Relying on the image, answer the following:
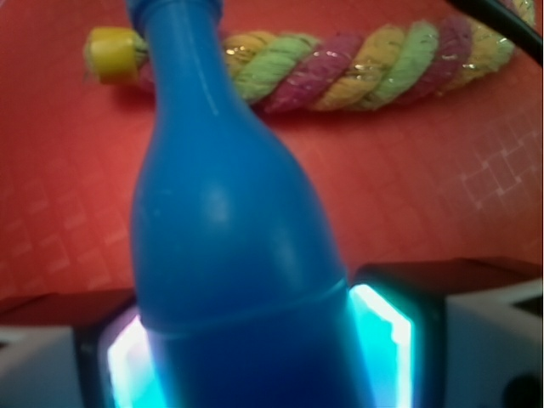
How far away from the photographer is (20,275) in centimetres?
6.6

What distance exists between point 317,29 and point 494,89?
5.4 centimetres

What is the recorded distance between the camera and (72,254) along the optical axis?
0.218 feet

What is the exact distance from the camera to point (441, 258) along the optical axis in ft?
0.220

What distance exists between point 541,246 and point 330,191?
61 millimetres

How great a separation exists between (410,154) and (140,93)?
2.84 inches

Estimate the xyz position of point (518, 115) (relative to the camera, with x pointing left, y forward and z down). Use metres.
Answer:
(-0.075, 0.073, -0.027)

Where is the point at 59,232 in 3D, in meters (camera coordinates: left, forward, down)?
(0.050, 0.067, 0.006)

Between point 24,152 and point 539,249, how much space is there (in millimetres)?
141

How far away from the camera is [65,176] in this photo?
6.9 centimetres

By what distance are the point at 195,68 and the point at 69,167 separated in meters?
0.046

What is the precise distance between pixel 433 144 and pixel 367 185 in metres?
0.022

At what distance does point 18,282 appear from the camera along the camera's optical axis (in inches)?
2.57

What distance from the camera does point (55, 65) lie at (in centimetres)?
7.3

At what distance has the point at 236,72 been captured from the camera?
60 millimetres

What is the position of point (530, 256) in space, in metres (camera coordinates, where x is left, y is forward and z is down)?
(-0.073, 0.068, 0.013)

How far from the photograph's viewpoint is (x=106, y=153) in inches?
2.76

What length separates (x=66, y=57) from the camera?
2.90 inches
